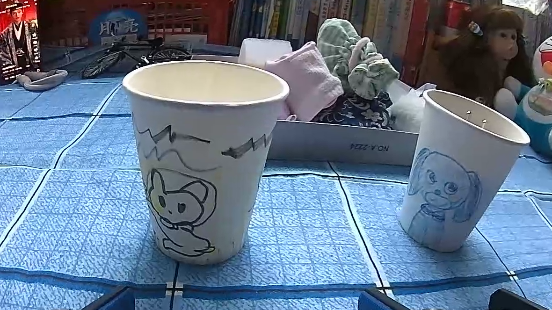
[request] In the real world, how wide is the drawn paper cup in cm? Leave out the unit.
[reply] 6.0
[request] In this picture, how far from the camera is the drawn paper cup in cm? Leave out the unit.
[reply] 13.8
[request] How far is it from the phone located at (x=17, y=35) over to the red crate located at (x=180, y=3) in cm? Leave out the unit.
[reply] 27.5
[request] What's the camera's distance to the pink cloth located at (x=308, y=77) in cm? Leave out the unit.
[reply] 28.7
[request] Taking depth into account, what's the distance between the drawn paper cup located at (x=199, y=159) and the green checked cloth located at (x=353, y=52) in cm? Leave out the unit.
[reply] 23.3
